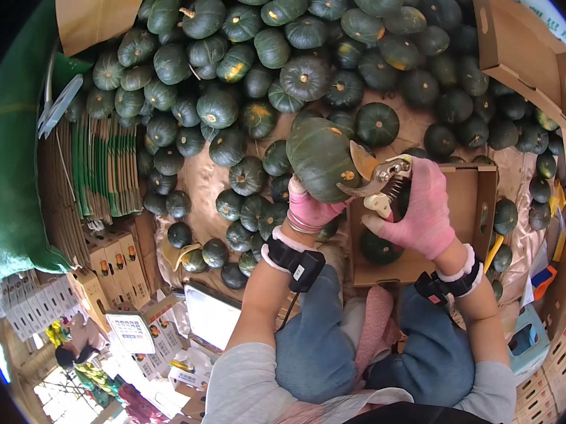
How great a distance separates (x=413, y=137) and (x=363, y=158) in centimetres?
35.9

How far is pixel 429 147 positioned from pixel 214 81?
57.4 centimetres

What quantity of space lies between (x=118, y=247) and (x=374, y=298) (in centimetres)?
81.7

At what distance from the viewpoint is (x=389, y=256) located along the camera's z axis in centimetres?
42.2

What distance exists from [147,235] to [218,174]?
0.428 metres

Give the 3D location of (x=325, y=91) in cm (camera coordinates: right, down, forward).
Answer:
(8.7, -25.8, 40.5)

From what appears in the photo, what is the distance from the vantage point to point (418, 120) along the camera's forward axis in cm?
42.3

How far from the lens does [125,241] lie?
0.630m

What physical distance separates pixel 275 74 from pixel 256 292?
47.8 centimetres

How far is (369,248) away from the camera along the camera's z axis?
44.1cm

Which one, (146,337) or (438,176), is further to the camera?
(146,337)

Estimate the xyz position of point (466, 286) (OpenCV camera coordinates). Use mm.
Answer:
(256, 105, 208)

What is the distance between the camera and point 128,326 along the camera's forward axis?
1.620ft

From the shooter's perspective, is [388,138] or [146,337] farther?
[146,337]

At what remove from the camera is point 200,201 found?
67.5 centimetres

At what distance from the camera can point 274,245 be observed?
0.339 metres

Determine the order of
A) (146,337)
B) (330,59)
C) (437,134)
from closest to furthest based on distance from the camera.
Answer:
1. (437,134)
2. (330,59)
3. (146,337)

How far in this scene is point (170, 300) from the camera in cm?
73.2

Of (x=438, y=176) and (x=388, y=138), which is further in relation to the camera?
(x=388, y=138)

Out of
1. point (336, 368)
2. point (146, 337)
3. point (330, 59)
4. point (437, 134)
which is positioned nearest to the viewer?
point (336, 368)

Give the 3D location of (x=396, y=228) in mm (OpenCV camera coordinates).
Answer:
(141, 20, 242)

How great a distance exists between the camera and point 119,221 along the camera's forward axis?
0.664m

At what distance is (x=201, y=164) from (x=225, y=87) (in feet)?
0.854
